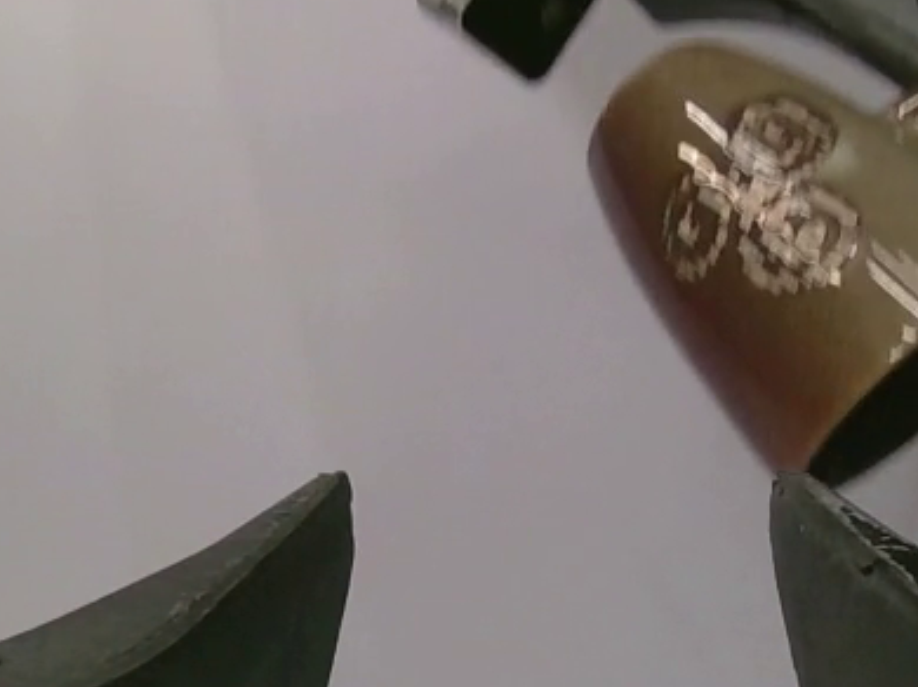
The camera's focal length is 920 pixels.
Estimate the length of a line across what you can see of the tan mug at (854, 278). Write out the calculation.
Real size ≈ 7.8 cm
Edges: (845, 481), (863, 108)
Size in pixels = √((863 - 845)² + (481 - 108)²) = 373 px
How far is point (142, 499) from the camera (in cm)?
62.6
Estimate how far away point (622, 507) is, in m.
0.684
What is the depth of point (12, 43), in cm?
60.4
